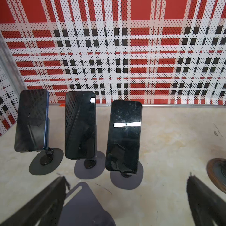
What's the left-right separation from the fingertips to the empty stand at (79, 207)? Give it in centimeters. Return JSON. Use signs: + is right.
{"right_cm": -6.7}

I'd like to know the vertical offset, gripper frame, from my fingers' line to the empty stand at (79, 207). Give it in centimeters. Return JSON. Positive means down.
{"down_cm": 11.3}

Along the approach direction, how far must the gripper still advance to reach the empty stand at (79, 207)? Give it in centimeters. Return JSON.
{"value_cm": 4.7}

